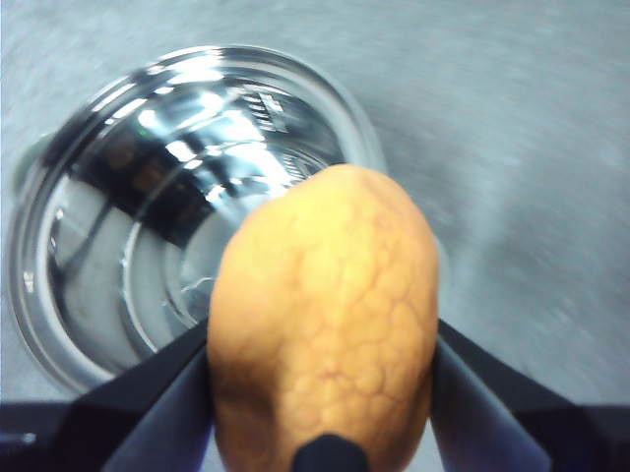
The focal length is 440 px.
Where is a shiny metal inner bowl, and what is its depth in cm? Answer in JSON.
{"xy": [139, 192], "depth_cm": 34.0}
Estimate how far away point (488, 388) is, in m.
0.090
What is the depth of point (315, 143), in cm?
30.9
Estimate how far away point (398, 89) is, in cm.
42.9
